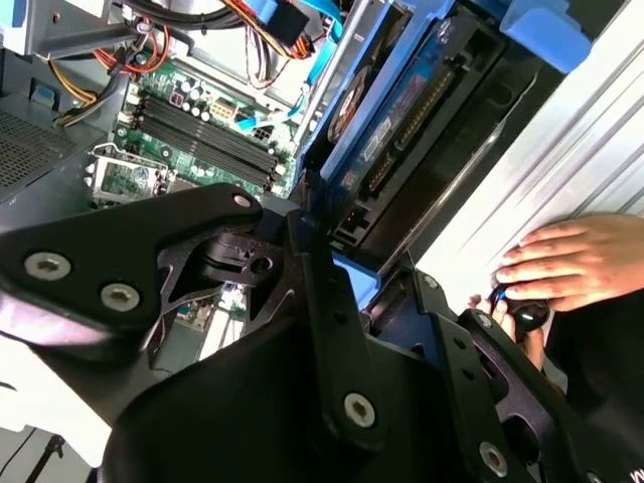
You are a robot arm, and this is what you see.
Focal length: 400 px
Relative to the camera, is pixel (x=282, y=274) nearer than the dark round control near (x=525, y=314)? Yep.
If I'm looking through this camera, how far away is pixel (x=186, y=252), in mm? 91
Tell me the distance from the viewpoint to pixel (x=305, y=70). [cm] 36.2
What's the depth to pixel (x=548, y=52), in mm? 99
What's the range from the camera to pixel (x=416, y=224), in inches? 5.2
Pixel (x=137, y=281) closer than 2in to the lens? Nope.
